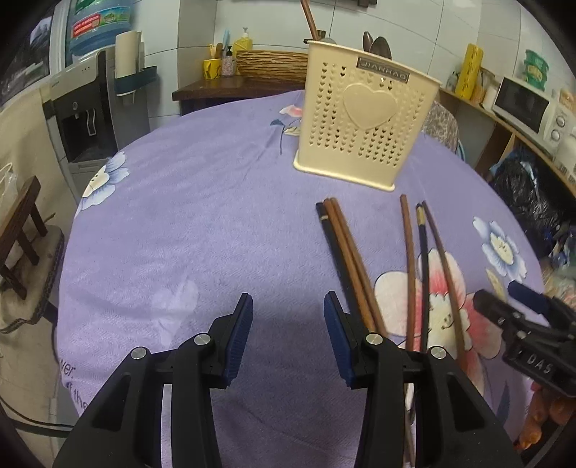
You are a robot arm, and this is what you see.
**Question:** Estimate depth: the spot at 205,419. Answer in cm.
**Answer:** 4.0 cm

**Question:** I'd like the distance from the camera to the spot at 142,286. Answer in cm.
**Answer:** 13.7 cm

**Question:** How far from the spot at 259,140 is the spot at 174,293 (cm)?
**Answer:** 24.1 cm

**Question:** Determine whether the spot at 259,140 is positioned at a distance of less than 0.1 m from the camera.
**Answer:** No

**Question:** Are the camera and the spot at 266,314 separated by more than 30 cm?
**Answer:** No

